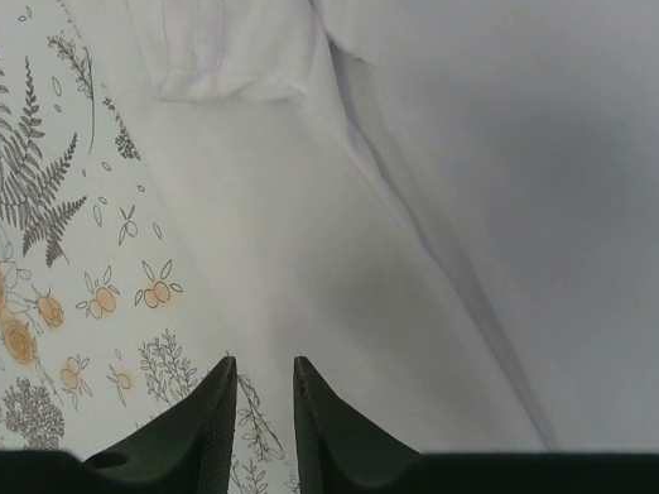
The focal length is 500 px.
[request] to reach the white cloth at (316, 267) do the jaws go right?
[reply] Yep
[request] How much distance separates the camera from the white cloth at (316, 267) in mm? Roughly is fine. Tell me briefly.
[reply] Approximately 185 mm.
